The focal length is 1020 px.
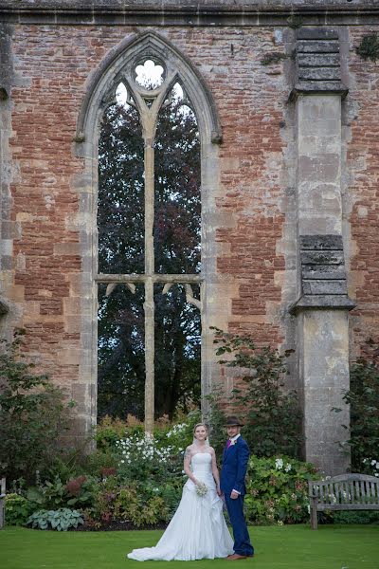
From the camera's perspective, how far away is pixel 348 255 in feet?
46.5

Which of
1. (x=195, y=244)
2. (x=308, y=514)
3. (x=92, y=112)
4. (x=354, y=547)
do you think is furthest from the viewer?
(x=195, y=244)

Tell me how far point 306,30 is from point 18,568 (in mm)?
8909

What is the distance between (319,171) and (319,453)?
3795 millimetres

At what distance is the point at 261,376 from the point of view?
1338 cm

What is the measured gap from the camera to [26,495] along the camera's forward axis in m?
12.3

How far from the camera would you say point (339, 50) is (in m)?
14.5

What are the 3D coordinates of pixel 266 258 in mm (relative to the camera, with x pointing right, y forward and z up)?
(1072, 14172, 362)

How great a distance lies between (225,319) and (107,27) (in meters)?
4.48

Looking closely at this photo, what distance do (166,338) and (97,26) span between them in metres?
7.60

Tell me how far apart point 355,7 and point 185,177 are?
7.28 metres

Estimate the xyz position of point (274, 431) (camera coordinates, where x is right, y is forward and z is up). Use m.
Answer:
(1.09, 13.12, -1.88)

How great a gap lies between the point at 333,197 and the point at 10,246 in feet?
14.6

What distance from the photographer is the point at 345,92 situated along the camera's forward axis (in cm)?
1388

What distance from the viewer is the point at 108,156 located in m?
21.5

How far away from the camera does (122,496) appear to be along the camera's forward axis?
1186cm

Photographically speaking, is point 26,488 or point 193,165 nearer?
point 26,488

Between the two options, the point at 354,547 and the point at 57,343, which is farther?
the point at 57,343

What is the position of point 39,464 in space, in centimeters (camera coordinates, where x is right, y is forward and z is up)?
(-188, 1276, -224)

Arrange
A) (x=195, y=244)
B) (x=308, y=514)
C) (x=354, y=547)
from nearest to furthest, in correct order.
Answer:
(x=354, y=547) < (x=308, y=514) < (x=195, y=244)

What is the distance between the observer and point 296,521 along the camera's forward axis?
12.1 metres

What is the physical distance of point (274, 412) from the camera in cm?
1304

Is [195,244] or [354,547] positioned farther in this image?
[195,244]
